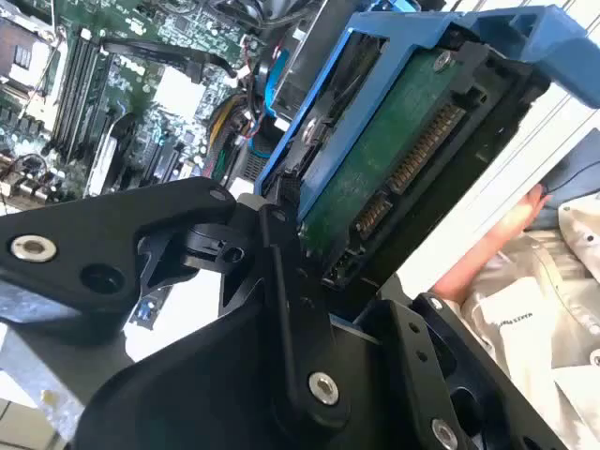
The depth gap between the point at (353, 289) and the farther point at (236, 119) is 26 centimetres.
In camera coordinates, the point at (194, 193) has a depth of 10 centimetres.
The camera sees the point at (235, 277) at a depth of 11 centimetres.
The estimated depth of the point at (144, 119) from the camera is 42 centimetres.
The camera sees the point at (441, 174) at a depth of 9 centimetres.
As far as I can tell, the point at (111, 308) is 6 centimetres from the camera.
